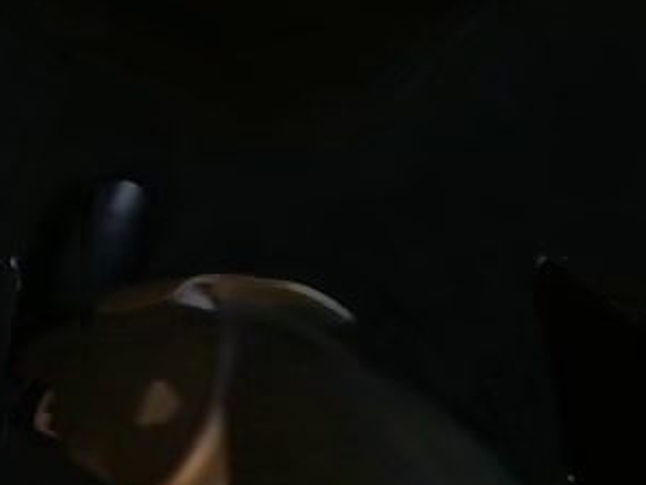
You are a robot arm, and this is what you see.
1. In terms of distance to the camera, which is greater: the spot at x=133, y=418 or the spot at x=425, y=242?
The spot at x=425, y=242 is farther.
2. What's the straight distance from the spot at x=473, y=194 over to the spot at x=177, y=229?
Best guess: 233 millimetres.
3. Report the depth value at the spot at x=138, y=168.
About 609 millimetres.
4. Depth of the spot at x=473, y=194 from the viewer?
Depth: 697 millimetres.
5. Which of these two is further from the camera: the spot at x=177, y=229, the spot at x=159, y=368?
The farther one is the spot at x=177, y=229.
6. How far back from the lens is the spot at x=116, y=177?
Approximately 599 millimetres.
